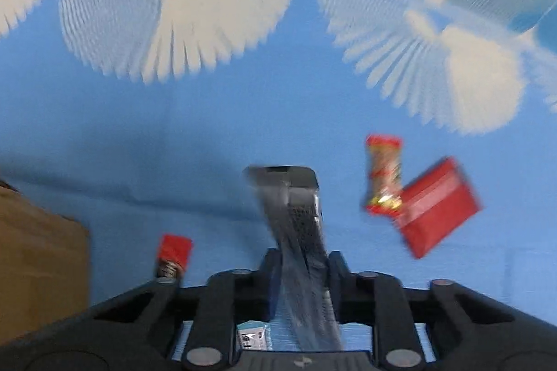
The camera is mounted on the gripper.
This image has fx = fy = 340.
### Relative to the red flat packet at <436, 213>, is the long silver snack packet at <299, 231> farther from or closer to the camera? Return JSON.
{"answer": "closer"}

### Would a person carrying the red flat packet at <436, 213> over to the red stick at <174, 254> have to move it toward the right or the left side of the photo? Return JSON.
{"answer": "left"}

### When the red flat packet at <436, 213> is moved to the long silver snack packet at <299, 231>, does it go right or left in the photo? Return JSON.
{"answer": "left"}

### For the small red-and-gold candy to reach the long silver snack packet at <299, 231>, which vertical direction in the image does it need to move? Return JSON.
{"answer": "down"}

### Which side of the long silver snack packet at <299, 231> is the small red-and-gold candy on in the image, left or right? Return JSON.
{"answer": "right"}

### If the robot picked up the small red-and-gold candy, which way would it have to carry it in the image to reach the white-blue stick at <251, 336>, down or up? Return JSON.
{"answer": "down"}

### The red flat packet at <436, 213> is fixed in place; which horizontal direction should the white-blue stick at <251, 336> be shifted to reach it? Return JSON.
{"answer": "right"}

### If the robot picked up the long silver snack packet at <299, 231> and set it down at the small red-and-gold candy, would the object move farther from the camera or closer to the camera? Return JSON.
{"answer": "farther"}

